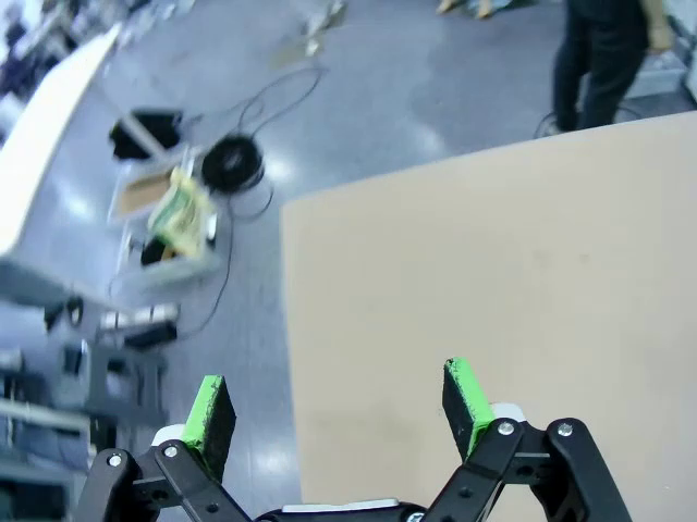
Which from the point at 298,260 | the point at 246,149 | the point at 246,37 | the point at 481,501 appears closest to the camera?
the point at 481,501

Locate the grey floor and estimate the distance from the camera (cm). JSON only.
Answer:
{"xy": [361, 98], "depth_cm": 196.0}

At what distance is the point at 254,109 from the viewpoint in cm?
220.2

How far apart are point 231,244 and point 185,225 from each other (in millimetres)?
242

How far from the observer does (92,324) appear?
1.983m

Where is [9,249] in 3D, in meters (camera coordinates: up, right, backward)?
(0.057, -1.128, -0.967)

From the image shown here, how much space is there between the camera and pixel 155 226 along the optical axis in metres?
1.554

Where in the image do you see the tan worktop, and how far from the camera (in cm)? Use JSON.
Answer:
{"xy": [490, 283], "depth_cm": 44.3}

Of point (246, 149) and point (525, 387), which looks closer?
point (525, 387)

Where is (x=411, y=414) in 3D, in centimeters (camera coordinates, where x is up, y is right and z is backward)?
(-16.3, 6.9, -41.1)

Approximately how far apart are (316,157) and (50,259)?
2.142m

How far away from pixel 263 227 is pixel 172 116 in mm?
1161

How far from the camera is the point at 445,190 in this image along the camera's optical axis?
1.671 feet

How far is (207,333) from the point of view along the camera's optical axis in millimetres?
1653

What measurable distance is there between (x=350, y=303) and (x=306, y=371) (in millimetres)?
99

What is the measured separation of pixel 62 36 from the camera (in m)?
3.147

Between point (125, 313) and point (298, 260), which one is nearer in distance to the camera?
point (298, 260)

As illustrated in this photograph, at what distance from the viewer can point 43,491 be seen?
1.382 m

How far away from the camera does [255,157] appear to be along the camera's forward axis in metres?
1.975
